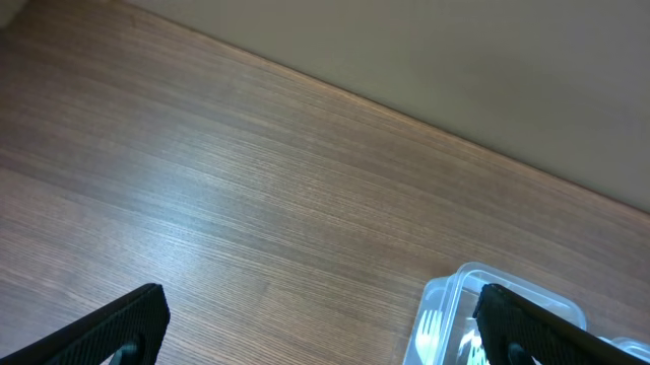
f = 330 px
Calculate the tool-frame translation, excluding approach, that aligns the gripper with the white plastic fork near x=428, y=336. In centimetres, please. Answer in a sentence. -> The sideways and vertical offset from the gripper's axis to the white plastic fork near x=428, y=336 is 12.1 centimetres to the right and 26.1 centimetres down.
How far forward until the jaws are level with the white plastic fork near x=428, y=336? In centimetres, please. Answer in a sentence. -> Along the tool axis, the white plastic fork near x=428, y=336 sits beyond the tool tip by 19.8 centimetres.
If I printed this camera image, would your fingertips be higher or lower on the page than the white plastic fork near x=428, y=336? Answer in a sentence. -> The fingertips are higher in the camera image.
